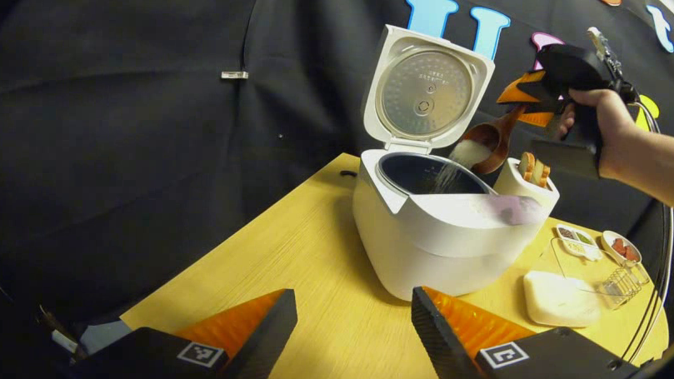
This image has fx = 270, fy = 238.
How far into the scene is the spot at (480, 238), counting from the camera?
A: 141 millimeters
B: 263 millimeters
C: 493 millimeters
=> B
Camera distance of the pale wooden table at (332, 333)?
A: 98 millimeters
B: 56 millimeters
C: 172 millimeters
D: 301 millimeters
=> D
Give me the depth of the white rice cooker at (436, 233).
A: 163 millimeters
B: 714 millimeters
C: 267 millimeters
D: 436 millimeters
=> C
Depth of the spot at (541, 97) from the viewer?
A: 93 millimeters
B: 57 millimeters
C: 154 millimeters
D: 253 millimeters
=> D
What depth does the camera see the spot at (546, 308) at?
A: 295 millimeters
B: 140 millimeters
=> A
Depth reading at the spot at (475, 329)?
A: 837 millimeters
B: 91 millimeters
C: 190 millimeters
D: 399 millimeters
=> B
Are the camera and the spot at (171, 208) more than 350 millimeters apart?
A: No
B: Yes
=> B
